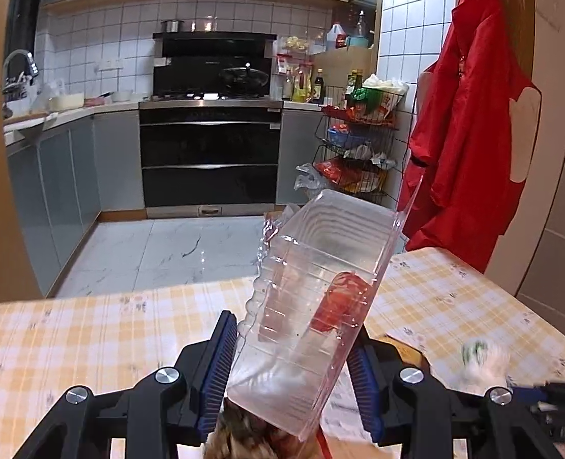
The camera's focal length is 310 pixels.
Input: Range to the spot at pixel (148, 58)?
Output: From where the picture was taken, the spot at pixel (148, 58) is about 197.4 cm away.
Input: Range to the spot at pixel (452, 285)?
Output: From where the picture was taken, the spot at pixel (452, 285) is about 67.7 cm away.
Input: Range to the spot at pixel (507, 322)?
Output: From where the picture was taken, the spot at pixel (507, 322) is about 54.6 cm away.
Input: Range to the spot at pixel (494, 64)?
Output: From where the picture was taken, the spot at pixel (494, 64) is about 60.0 cm away.
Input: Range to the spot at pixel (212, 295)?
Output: From where the picture was taken, the spot at pixel (212, 295) is about 60.3 cm away.
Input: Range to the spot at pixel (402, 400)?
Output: From where the picture was taken, the spot at pixel (402, 400) is about 6.9 cm away.
